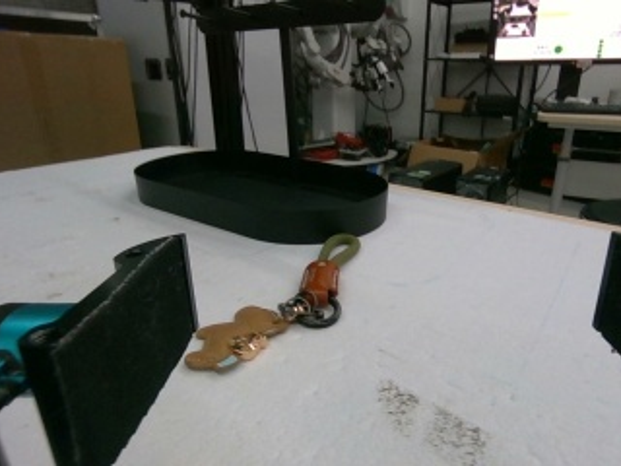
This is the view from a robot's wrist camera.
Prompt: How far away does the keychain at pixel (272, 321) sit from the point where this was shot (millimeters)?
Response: Around 233 millimeters

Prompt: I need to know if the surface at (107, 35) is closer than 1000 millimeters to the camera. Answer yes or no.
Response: No

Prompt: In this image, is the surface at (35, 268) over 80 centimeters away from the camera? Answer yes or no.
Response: No

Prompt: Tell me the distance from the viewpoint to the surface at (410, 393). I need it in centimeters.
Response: Around 18.3 centimeters

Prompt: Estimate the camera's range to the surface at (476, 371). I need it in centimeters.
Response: Around 19.4 centimeters

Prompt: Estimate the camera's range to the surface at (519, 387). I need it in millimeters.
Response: Around 182 millimeters

